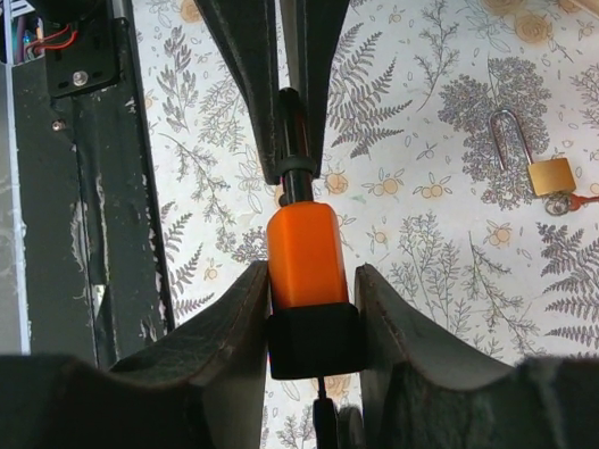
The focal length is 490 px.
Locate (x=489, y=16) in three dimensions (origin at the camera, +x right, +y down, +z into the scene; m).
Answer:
(0.164, -0.180, 0.413)

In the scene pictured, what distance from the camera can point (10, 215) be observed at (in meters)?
0.452

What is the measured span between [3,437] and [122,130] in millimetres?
456

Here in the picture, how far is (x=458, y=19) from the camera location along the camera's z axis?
418mm

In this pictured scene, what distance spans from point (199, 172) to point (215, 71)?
98 mm

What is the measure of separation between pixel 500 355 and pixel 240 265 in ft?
0.691

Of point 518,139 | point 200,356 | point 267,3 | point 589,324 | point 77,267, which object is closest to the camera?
point 200,356

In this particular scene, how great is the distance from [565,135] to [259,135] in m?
0.327

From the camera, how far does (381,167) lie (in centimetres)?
40.1

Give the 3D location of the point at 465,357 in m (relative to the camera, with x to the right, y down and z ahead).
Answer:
(0.027, 0.021, 0.078)

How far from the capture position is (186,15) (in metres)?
0.470

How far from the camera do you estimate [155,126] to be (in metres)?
0.449

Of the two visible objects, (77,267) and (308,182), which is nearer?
(308,182)

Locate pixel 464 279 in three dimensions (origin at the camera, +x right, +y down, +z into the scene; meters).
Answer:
(0.125, 0.041, 0.370)

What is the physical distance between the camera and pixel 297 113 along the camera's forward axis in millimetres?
140

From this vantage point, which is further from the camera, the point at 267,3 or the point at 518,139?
the point at 518,139

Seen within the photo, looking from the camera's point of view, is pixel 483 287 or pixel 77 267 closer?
pixel 483 287

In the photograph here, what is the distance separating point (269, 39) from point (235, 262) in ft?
0.969

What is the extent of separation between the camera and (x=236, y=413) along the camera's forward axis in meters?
0.081

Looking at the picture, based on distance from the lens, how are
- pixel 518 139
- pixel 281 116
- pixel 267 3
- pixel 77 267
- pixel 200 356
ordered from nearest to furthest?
pixel 200 356 < pixel 267 3 < pixel 281 116 < pixel 518 139 < pixel 77 267

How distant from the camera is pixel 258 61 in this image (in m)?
0.129

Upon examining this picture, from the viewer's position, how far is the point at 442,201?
38.6 centimetres

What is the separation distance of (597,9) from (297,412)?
404 millimetres
